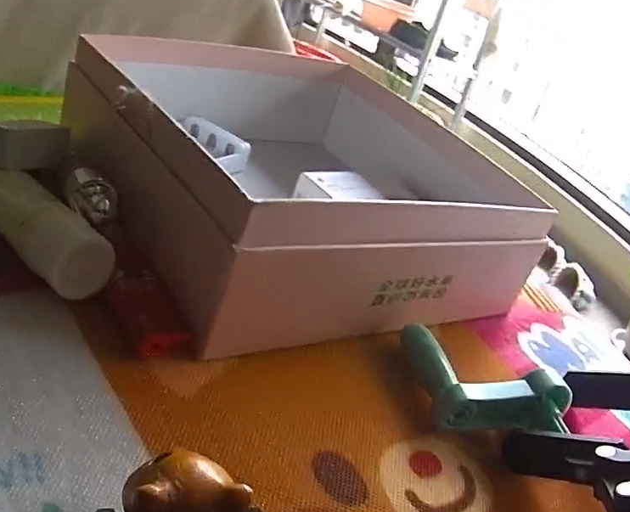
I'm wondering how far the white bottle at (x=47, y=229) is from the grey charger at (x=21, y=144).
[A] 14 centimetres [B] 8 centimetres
[B]

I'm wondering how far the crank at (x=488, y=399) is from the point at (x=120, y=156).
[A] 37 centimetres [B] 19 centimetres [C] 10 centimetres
[B]

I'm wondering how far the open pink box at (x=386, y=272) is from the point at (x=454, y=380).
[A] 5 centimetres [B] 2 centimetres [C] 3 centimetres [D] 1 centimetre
[A]

